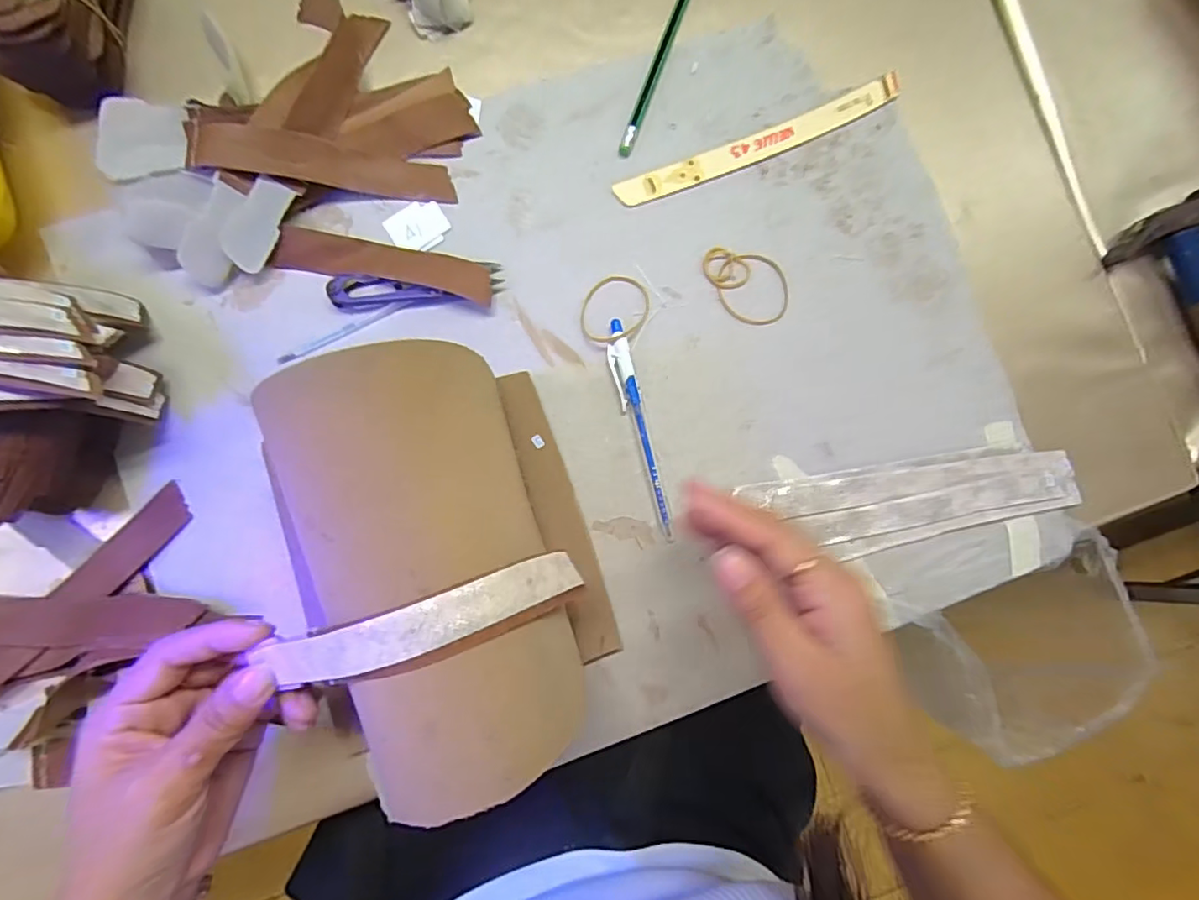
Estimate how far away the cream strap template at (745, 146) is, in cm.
37.4
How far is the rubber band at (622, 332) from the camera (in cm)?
35.7
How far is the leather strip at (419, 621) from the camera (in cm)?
23.1
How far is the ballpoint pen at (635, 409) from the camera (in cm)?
35.1
